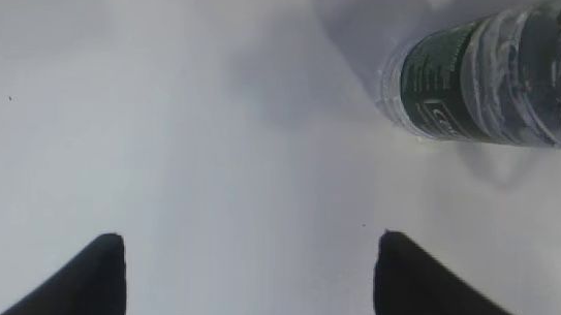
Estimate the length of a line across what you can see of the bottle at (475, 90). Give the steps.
Physical size ≈ 5.1 cm
Endpoints: (475, 21), (475, 140)
Apparent size = 140 - 21 = 119 px
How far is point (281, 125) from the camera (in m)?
0.277
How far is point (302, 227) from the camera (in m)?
0.281
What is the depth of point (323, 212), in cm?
28.3
